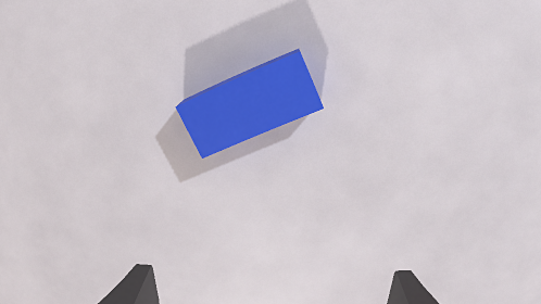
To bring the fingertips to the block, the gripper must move 0.5 inches to the left, 1.2 inches up and 4.3 inches forward.
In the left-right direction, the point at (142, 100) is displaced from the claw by 3.1 inches to the left.
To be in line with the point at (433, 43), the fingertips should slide 3.5 inches to the right.
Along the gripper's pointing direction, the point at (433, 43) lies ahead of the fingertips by 5.1 inches.
